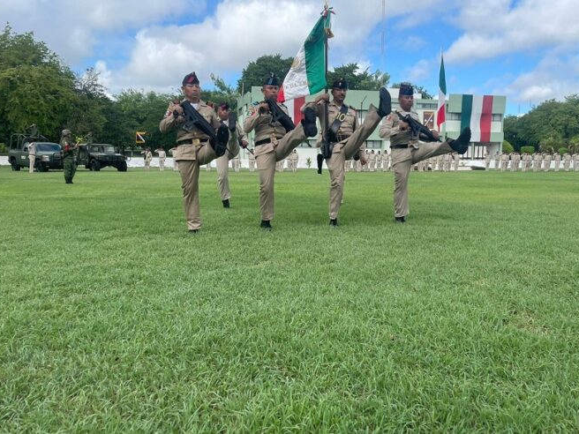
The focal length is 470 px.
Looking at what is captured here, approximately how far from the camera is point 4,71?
3518cm

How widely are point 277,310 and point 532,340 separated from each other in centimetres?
151

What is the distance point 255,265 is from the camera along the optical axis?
436cm

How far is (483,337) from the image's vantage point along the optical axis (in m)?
2.60

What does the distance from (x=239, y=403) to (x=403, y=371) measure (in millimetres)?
792

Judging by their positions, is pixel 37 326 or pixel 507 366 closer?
pixel 507 366

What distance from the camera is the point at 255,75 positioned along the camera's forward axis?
67.0 metres

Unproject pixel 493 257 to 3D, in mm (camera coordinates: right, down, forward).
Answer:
(2067, 406, 4699)

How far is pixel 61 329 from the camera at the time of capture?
2.78 m

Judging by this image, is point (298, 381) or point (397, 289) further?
point (397, 289)

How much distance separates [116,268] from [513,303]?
129 inches

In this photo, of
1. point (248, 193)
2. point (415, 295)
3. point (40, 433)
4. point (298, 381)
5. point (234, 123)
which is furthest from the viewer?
point (248, 193)

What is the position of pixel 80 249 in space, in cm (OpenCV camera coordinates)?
(-223, 34, 509)

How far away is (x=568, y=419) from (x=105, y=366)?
2072 mm

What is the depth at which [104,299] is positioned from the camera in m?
3.35

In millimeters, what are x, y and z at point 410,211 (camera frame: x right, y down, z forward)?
(2254, -107, 8668)

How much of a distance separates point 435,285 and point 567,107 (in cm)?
8145

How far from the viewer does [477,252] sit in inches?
193

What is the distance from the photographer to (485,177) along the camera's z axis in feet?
75.0

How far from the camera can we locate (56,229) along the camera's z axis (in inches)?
250

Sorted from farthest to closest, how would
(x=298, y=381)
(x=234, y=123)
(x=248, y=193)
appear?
1. (x=248, y=193)
2. (x=234, y=123)
3. (x=298, y=381)

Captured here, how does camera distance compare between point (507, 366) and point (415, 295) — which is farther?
point (415, 295)

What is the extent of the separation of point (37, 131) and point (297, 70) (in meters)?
32.6
